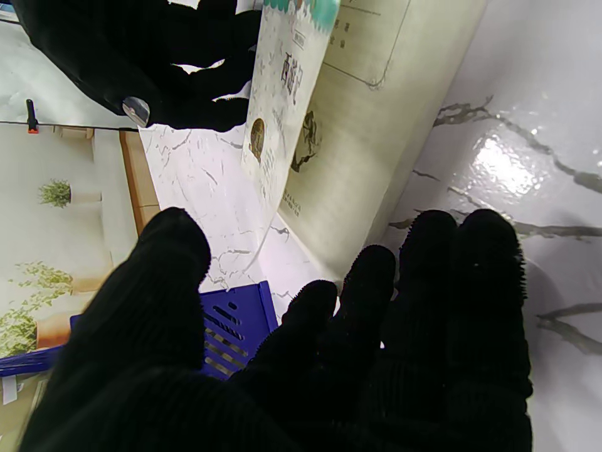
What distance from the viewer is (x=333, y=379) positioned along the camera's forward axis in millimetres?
99

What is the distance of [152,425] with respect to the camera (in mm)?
48

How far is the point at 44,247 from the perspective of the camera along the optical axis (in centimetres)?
74.0

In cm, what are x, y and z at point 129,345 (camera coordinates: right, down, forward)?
(-3.0, 2.1, 6.1)

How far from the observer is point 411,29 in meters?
0.12

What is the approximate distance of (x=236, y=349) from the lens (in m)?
0.24

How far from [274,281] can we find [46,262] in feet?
2.25

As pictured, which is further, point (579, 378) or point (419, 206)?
point (419, 206)

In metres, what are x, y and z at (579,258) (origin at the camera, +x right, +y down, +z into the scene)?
(0.074, 0.009, 0.087)

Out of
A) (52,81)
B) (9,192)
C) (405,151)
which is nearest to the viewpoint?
(405,151)

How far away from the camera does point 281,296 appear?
243mm

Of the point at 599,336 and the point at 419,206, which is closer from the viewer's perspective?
the point at 599,336

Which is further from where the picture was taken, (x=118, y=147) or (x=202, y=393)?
(x=118, y=147)

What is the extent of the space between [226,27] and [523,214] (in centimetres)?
20.7

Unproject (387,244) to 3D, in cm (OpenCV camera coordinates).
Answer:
(3.8, 0.8, 14.9)

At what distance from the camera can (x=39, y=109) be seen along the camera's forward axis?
1.82m

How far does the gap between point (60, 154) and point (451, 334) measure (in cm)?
112.3

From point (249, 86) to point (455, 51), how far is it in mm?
171

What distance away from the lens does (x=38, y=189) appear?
2.789 ft

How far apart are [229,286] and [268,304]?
96 millimetres

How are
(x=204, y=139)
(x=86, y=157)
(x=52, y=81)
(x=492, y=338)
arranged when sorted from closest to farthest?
(x=492, y=338) < (x=204, y=139) < (x=86, y=157) < (x=52, y=81)

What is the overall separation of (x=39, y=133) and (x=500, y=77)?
1183 millimetres

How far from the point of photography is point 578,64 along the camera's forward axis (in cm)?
8.5
